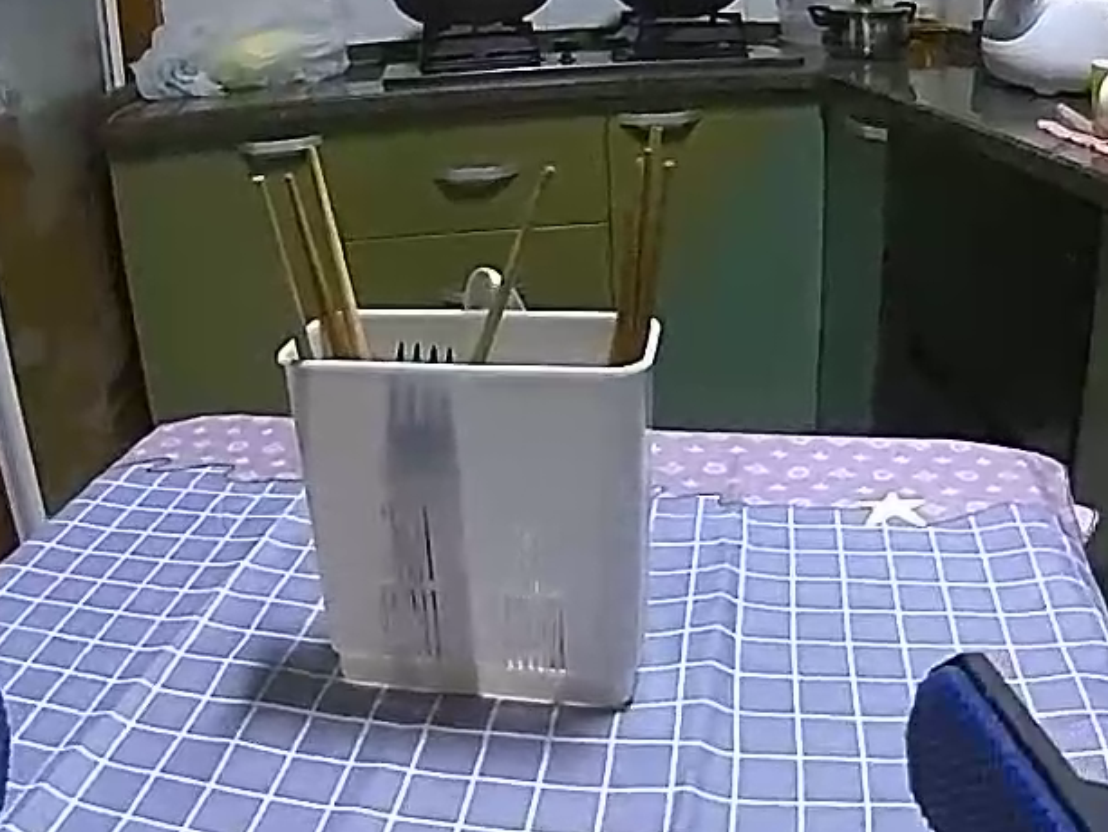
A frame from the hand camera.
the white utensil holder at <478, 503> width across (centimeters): 13.7
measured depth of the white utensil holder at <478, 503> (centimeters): 43.3
